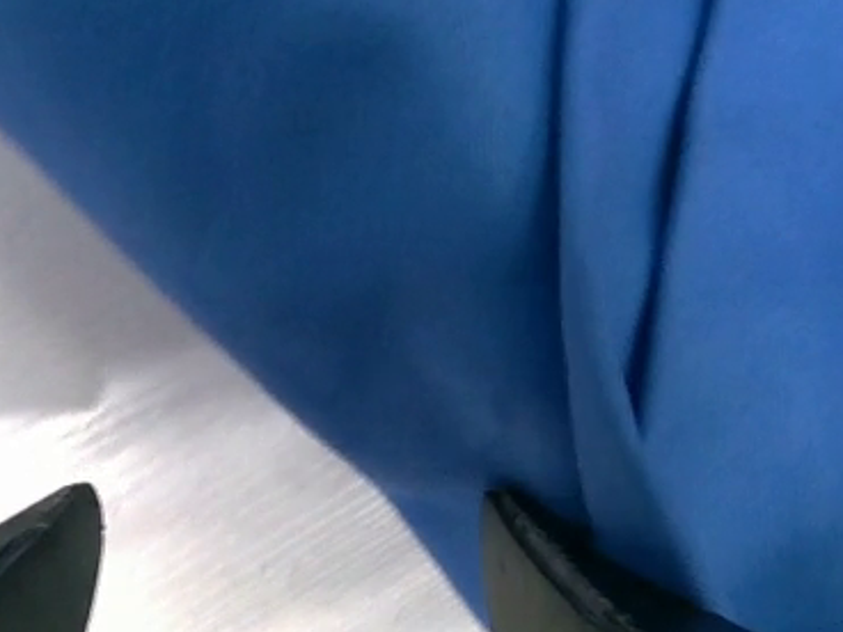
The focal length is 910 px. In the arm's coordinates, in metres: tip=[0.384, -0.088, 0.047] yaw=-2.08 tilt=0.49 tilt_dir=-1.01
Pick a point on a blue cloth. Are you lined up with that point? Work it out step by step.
Blue cloth: pixel (436, 51)
Going straight down, the gripper lands at: (260, 416)
Offset right in the picture: about 0.018 m
Offset up in the picture: about 0.071 m
Picture right, in the arm's axes = (cos(yaw), sin(yaw)) = (cos(-2.08), sin(-2.08)) = (-0.487, -0.873)
Picture up, in the arm's axes = (-sin(yaw), cos(yaw)) = (0.873, -0.487)
Move = offset right * picture right + offset up * picture up = 0.018 * (-0.487, -0.873) + 0.071 * (0.873, -0.487) = (0.053, -0.050) m
Target = tip + move = (0.384, -0.088) + (0.053, -0.050) = (0.437, -0.138) m
Length of the move = sqrt(0.053^2 + (-0.050)^2) = 0.073 m
Lined up (within 0.02 m)? 0.073 >= 0.02, so no
